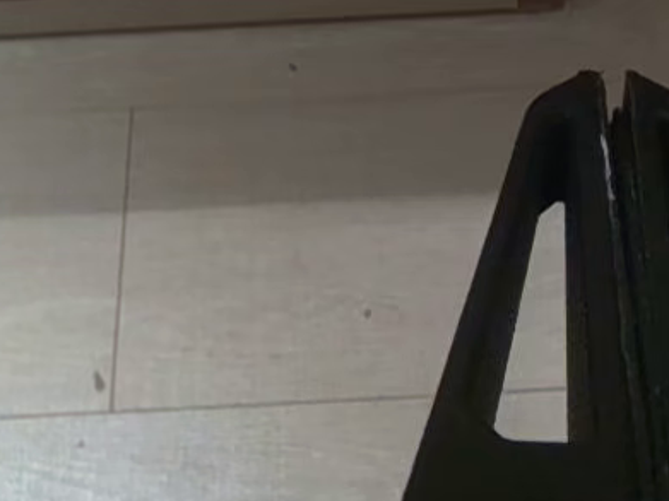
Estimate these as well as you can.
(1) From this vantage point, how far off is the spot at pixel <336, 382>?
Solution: 685 millimetres, roughly.
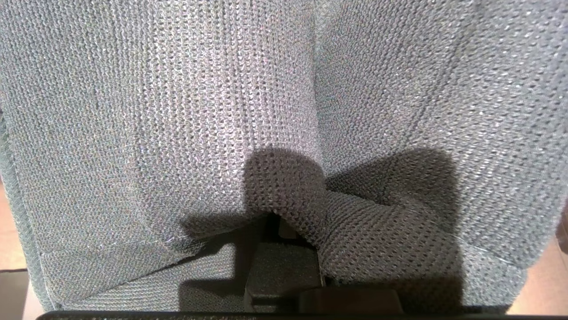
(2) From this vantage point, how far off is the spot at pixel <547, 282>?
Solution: 575 millimetres, roughly.
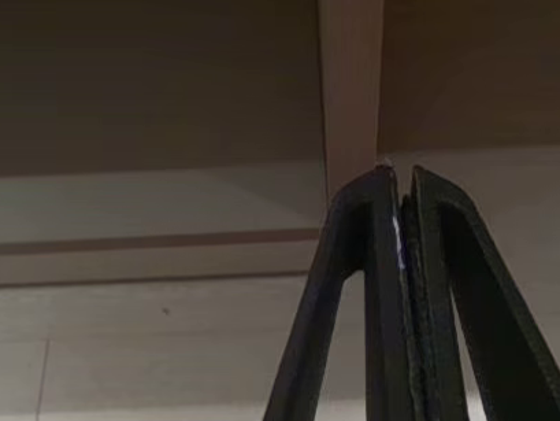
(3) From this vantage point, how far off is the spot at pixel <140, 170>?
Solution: 817 millimetres, roughly.
